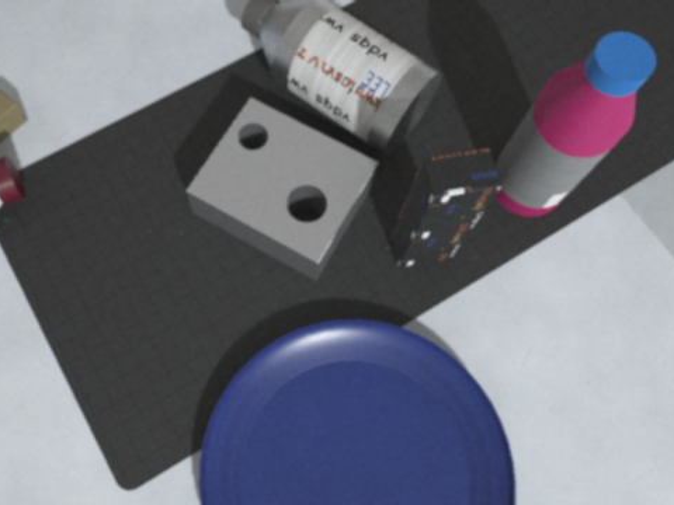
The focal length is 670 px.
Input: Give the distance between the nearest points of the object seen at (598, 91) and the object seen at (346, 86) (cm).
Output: 6 centimetres
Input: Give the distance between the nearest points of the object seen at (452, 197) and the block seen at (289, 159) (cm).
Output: 3 centimetres
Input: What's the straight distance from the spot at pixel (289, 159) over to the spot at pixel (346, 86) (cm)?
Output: 6 centimetres
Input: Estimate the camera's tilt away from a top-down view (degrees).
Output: 20 degrees
